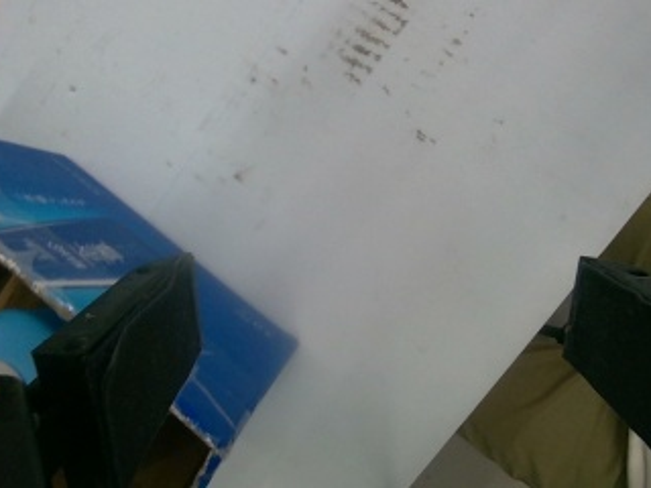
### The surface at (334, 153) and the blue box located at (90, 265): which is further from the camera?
surface at (334, 153)

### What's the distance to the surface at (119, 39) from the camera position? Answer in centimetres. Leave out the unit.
36

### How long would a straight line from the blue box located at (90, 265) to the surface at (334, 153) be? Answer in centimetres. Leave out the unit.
19

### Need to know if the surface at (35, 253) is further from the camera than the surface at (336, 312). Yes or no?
No.

